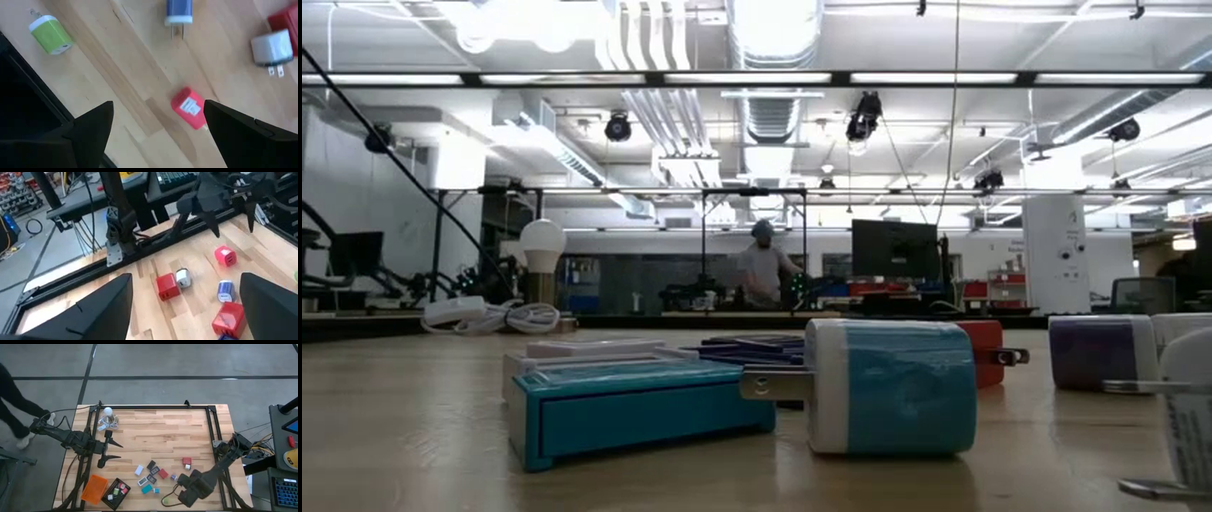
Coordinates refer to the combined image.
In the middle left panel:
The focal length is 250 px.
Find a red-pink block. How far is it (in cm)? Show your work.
Location: (225, 257)
Endpoints: (221, 247), (230, 265)
Span in the image = sqrt((230 - 221)**2 + (265 - 247)**2) = 20 px
True span ~ 4.6 cm
Distance from the camera = focal length * true span / span in the image = 250 * 4.6 / 20 = 57.5 cm
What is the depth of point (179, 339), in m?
0.455
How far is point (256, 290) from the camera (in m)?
0.090
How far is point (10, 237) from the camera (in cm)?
445.5
